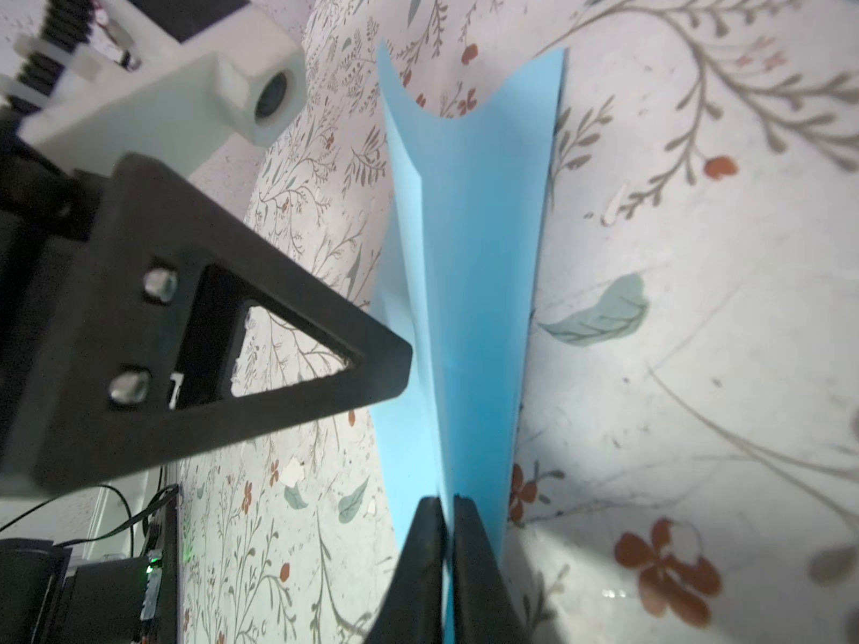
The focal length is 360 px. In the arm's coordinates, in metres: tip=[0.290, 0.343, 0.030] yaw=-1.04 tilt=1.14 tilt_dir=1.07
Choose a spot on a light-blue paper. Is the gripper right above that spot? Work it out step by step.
Light-blue paper: at (463, 434)
Going straight down, the gripper lands at: (478, 516)
Offset right in the image ≈ 0.005 m (measured in the arm's xy plane; from this camera angle, the point appears left of the landing spot)
Offset up in the image ≈ 0.019 m
Image right, in the arm's axes = (cos(yaw), sin(yaw)) = (cos(-1.04), sin(-1.04)) = (0.506, -0.862)
Image up, in the arm's axes = (-sin(yaw), cos(yaw)) = (0.862, 0.506)
Move = offset right × image right + offset up × image up = 0.005 × (0.506, -0.862) + 0.019 × (0.862, 0.506) = (0.019, 0.005) m
Target = tip + move = (0.290, 0.343) + (0.019, 0.005) = (0.309, 0.348) m
Distance to move = √(0.019² + 0.005²) = 0.01965 m
Lined up (within 0.02 m)? 0.01965 < 0.02, so yes
